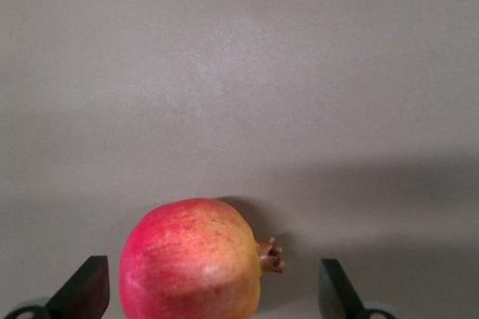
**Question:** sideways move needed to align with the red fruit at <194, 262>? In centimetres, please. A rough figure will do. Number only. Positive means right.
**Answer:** -1

